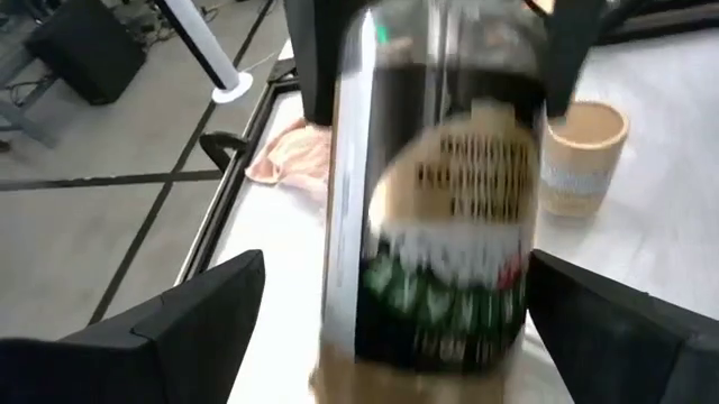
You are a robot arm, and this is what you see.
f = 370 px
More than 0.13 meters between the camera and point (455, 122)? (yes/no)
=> no
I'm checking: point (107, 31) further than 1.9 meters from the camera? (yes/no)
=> yes
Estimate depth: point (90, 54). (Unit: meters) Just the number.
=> 2.72
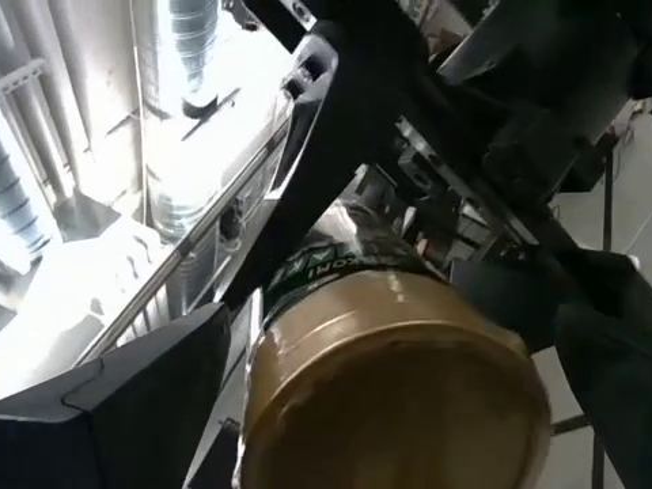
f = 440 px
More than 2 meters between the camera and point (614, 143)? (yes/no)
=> yes
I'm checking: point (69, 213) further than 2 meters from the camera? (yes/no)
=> yes
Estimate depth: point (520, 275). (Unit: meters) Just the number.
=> 0.15
